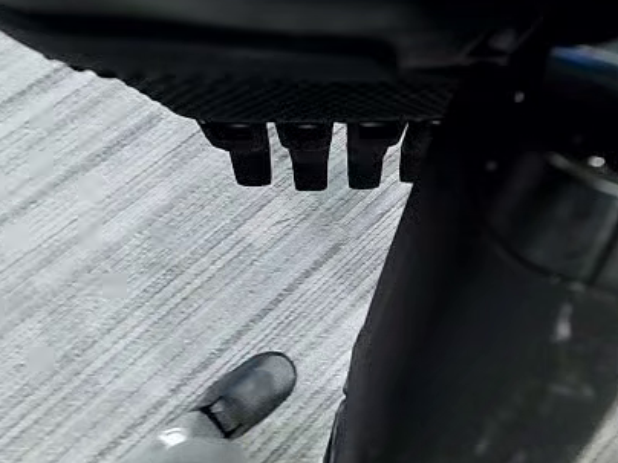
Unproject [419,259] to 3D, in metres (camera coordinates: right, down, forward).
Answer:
(0.015, 0.004, 0.063)

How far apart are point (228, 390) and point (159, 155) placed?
318 mm

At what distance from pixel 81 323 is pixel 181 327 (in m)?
0.12

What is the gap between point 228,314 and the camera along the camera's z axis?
596 mm

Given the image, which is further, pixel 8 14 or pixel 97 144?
pixel 97 144

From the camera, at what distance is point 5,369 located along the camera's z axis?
0.56 meters

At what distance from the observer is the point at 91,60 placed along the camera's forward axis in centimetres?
6.4

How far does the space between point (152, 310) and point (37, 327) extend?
0.13 meters

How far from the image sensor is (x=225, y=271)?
1.998 ft

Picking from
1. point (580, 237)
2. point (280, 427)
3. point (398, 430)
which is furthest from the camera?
point (280, 427)

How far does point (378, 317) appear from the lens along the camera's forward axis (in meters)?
0.07

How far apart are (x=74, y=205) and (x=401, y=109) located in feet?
2.02

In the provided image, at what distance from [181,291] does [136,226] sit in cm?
10.1

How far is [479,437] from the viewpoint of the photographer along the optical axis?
0.06m

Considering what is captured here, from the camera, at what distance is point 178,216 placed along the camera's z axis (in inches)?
24.45

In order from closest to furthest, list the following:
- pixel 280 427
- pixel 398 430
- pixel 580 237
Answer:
pixel 580 237, pixel 398 430, pixel 280 427

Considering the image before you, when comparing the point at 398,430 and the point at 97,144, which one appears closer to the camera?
the point at 398,430

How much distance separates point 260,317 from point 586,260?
1.863 feet

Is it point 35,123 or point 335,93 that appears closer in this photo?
point 335,93

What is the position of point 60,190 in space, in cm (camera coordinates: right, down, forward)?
(-31.2, -5.1, 61.9)

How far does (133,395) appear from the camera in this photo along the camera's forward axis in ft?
1.86

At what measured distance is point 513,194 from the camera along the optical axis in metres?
0.05

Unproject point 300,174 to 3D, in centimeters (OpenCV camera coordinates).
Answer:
(-0.3, -2.2, 18.5)
